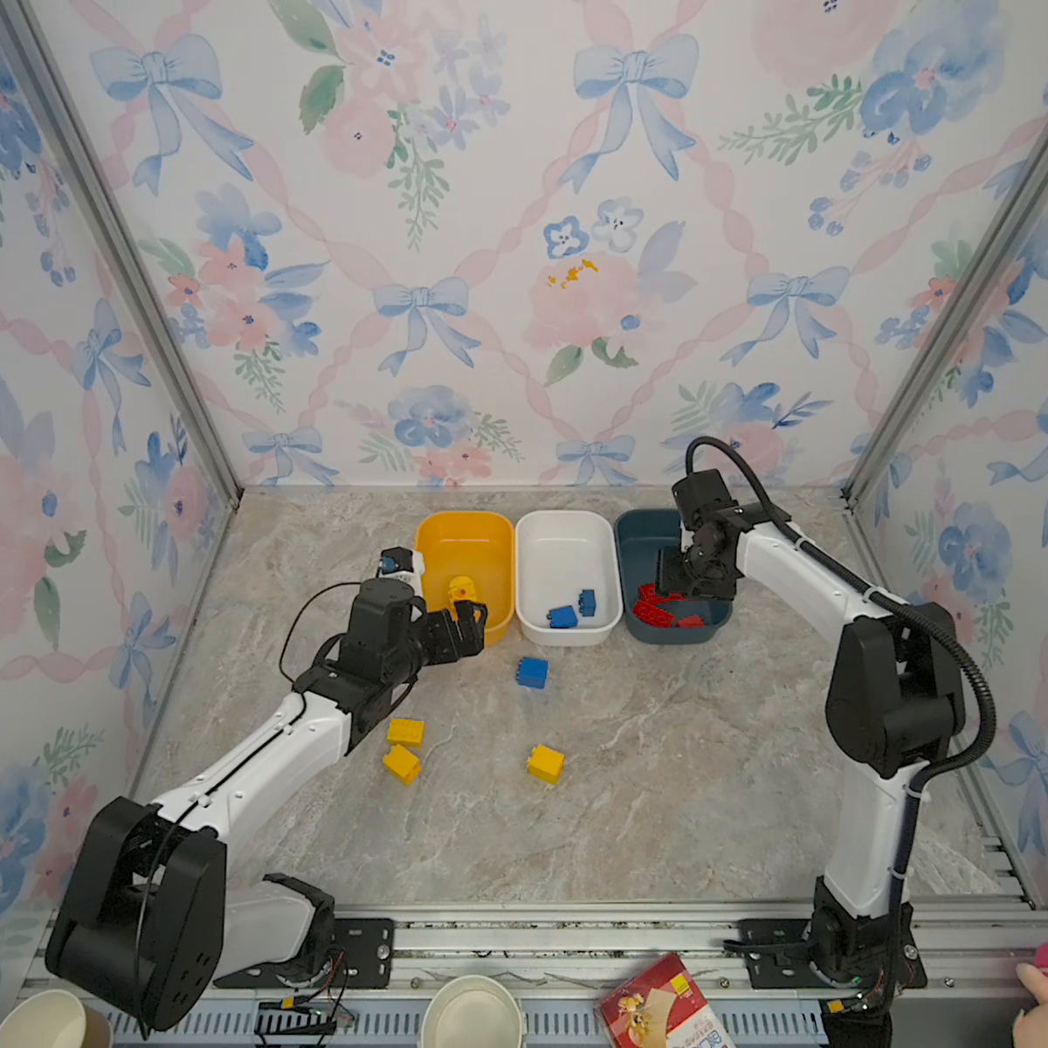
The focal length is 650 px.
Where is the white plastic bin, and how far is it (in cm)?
(568, 565), 112.4 cm
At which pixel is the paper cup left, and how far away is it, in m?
(44, 1015), 0.647 m
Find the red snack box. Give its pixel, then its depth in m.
(665, 1005), 0.693 m
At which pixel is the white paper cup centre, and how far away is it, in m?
(479, 1010), 0.727 m
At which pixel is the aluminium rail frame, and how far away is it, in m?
(556, 956), 0.768 m
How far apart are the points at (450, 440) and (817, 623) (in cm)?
74.3
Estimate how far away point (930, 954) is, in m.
0.770
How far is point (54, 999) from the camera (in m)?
0.652
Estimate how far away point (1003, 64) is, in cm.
75.4
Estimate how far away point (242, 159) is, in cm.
83.0
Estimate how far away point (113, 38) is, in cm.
73.1
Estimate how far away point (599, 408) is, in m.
1.129
